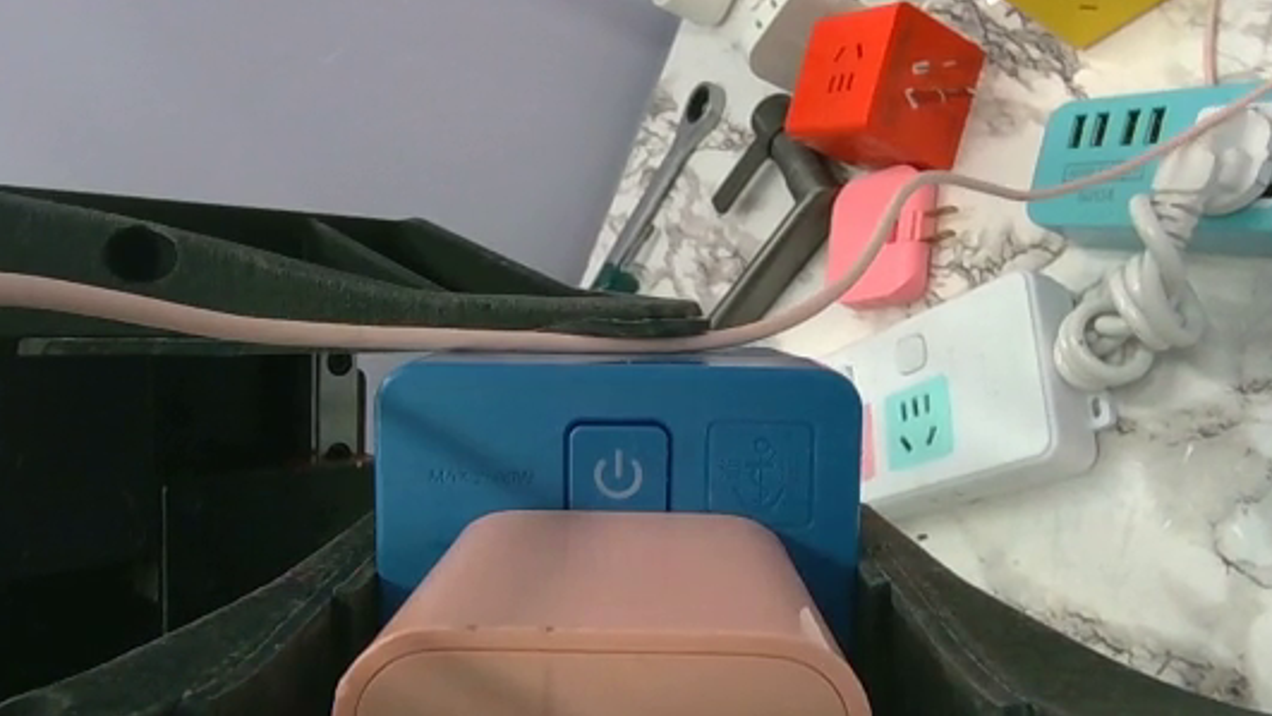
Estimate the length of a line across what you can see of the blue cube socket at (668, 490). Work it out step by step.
Real size ≈ 5.9 cm
Endpoints: (374, 469), (859, 505)
Size in the image = sqrt((859 - 374)^2 + (505 - 469)^2) = 486 px
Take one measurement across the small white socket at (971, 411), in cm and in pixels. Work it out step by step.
Real size ≈ 8.0 cm
Endpoints: (936, 308), (999, 494)
Size in the image = sqrt((999 - 936)^2 + (494 - 308)^2) = 196 px
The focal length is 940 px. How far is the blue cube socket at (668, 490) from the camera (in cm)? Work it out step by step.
Depth = focal length * real size / size in the image = 940 * 5.9 / 486 = 11.4 cm
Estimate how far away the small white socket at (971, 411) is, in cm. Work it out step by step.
Depth = focal length * real size / size in the image = 940 * 8.0 / 196 = 38.4 cm
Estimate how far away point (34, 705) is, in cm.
7.4
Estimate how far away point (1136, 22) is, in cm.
37.6
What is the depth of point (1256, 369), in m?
0.313
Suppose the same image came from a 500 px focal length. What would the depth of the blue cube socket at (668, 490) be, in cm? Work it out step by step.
Depth = focal length * real size / size in the image = 500 * 5.9 / 486 = 6.1 cm
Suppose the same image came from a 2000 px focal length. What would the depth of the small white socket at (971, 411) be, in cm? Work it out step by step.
Depth = focal length * real size / size in the image = 2000 * 8.0 / 196 = 81.6 cm
